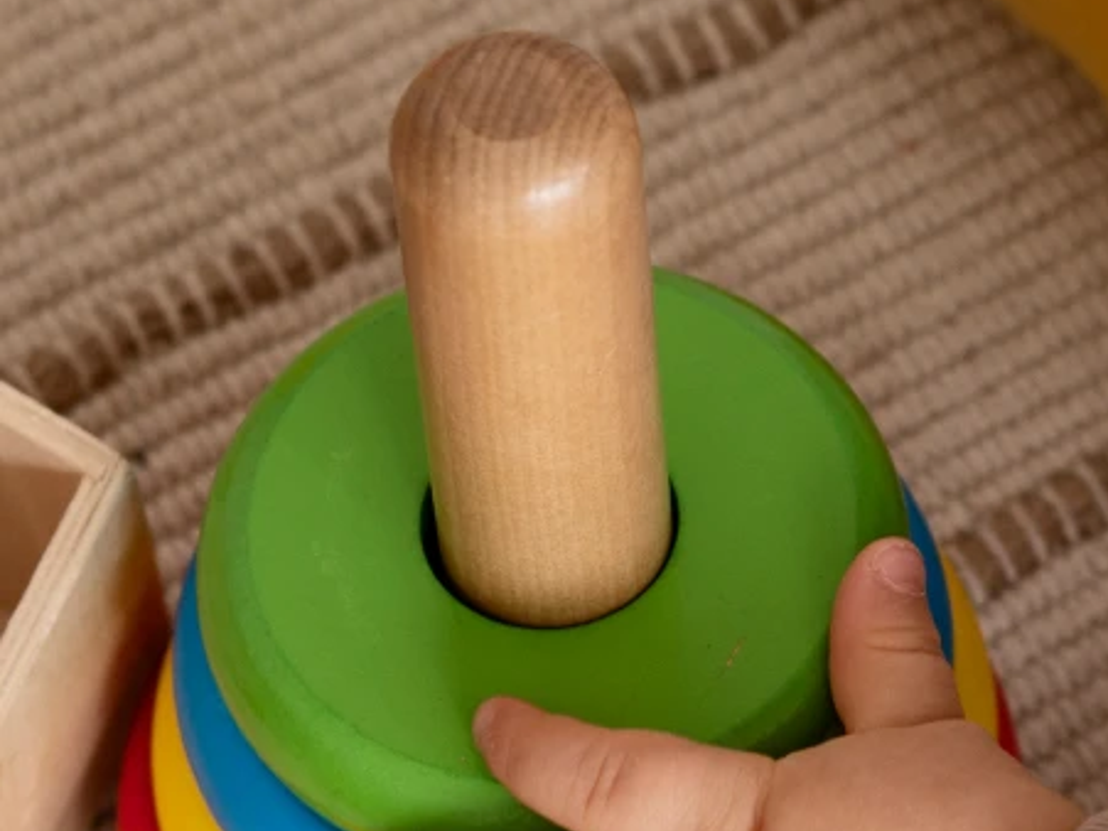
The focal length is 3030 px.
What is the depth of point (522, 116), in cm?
35.1
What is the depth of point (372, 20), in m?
0.566
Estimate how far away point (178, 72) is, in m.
0.562
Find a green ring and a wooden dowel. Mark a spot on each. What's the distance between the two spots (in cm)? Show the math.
Green ring: pixel (431, 660), depth ≈ 40.4 cm
Wooden dowel: pixel (534, 328), depth ≈ 36.6 cm
Gap across the image ≈ 4.3 cm
Depth gap = 40.4 - 36.6 = 3.8 cm
Total distance = √(gap across the image² + depth gap²) = √(4.3² + 3.8²) = 5.7 cm
